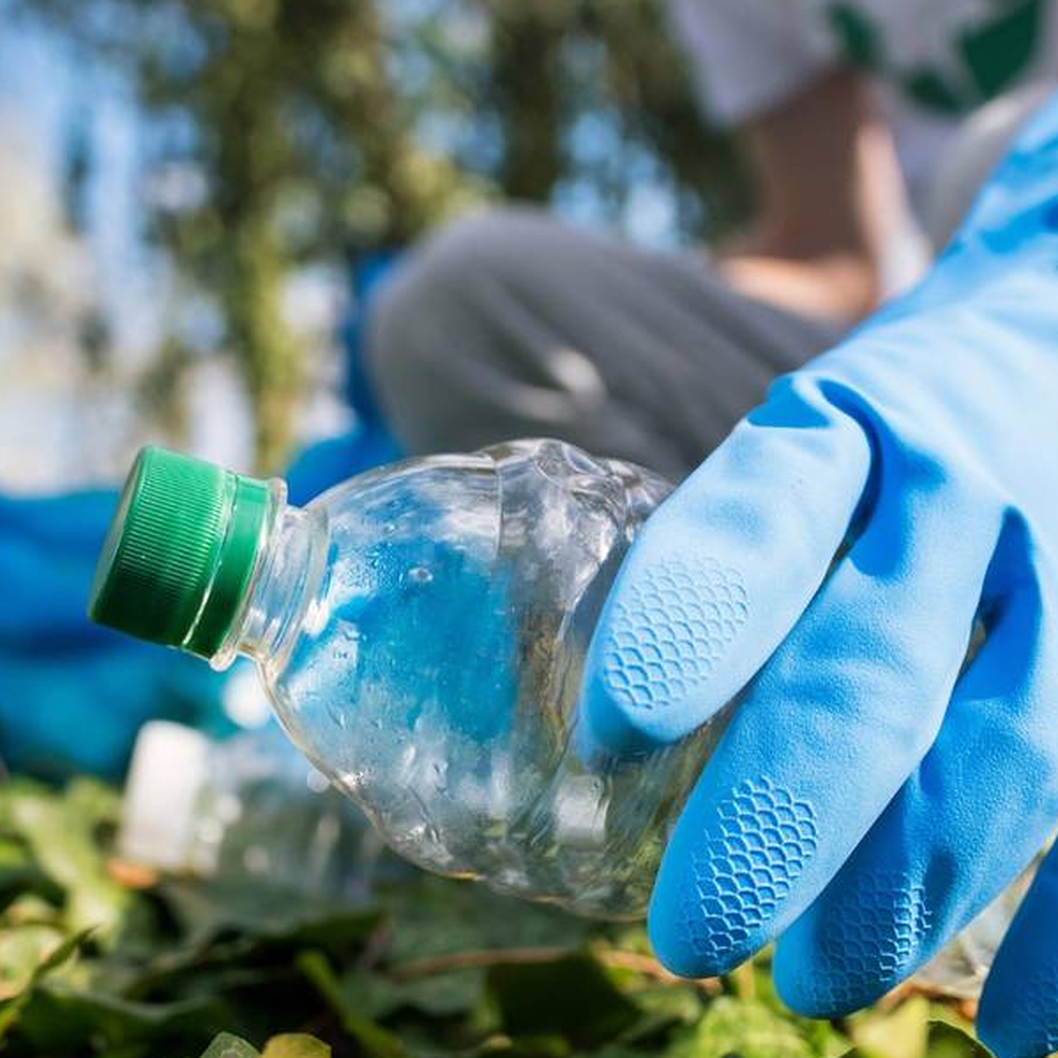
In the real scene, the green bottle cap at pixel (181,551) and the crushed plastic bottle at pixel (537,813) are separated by 7.1 cm, point to point.
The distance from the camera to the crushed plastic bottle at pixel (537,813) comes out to 28.6 cm.
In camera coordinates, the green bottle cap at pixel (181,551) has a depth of 25.3 cm.
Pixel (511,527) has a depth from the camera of 29.4 cm.
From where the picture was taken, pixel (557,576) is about 29.2 cm away.
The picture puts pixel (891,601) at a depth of 25.7 cm.
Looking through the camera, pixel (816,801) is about 24.6 cm away.
